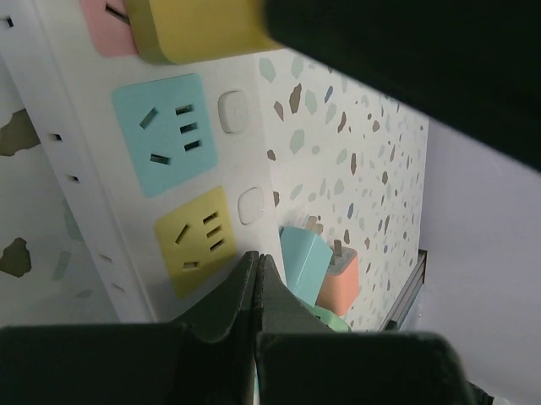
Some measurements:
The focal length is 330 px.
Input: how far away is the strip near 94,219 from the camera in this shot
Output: I'd say 10.0 cm.
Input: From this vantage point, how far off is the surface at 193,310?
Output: About 8.4 cm from the camera.
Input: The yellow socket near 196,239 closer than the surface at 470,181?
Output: Yes.
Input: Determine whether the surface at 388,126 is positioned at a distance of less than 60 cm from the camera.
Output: Yes.
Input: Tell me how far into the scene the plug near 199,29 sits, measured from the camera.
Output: Close to 7.6 cm.
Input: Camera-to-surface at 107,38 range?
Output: The surface at 107,38 sits about 8.7 cm away.
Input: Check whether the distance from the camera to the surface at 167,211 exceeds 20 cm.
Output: No.
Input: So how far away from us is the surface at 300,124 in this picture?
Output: Roughly 22.5 cm from the viewpoint.
